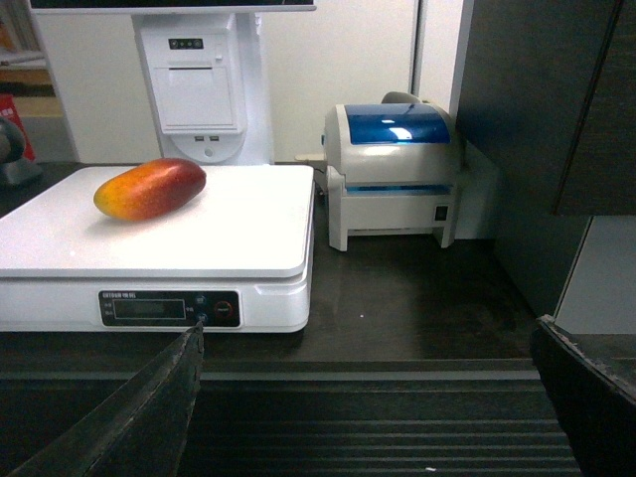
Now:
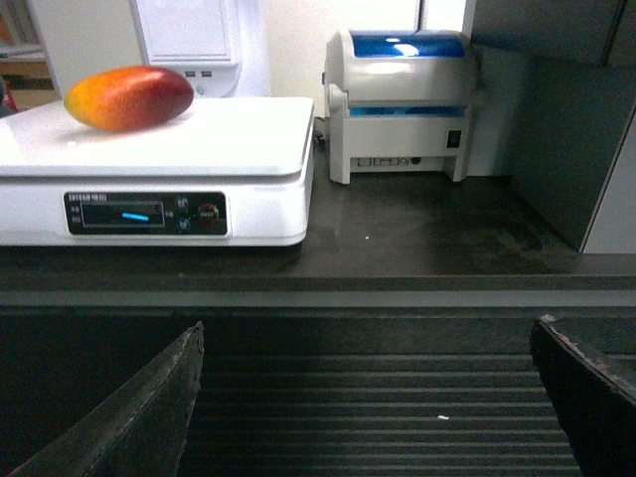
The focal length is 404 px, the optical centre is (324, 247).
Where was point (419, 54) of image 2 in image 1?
[411, 138]
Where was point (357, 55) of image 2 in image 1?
[353, 141]
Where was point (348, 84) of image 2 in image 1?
[345, 166]
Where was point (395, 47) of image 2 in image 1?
[388, 129]
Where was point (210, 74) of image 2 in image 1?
[217, 138]
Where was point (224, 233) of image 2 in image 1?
[237, 324]
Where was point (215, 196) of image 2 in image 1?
[229, 294]
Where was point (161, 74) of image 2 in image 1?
[178, 166]
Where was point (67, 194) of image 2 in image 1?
[101, 292]
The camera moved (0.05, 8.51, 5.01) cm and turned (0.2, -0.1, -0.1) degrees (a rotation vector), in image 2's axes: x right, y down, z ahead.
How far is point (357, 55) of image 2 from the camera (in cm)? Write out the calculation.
In image 1: (353, 141)
Lens distortion: small
Without the rotation = (353, 141) rotated by (-0.2, 0.1, 0.1) degrees = (354, 143)
Disparity in y = 143 - 55 = 88 px
Pixels from centre = 143 - 247 = -104 px
Depth = (focal length * move down - pixels from centre * move ahead) / disparity = (404 * 8.51 - (-104) * 5.01) / 88 = (3438.04 - (-521.04)) / 88 = 3959.08 / 88 = 45.0 cm
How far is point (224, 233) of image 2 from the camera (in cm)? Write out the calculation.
In image 1: (237, 324)
Lens distortion: small
Without the rotation = (237, 324) rotated by (-0.2, 0.1, 0.1) degrees = (238, 325)
Disparity in y = 325 - 233 = 92 px
Pixels from centre = 325 - 247 = 78 px
Depth = (focal length * move down - pixels from centre * move ahead) / disparity = (404 * 8.51 - 78 * 5.01) / 92 = (3438.04 - 390.78) / 92 = 3047.26 / 92 = 33.1 cm
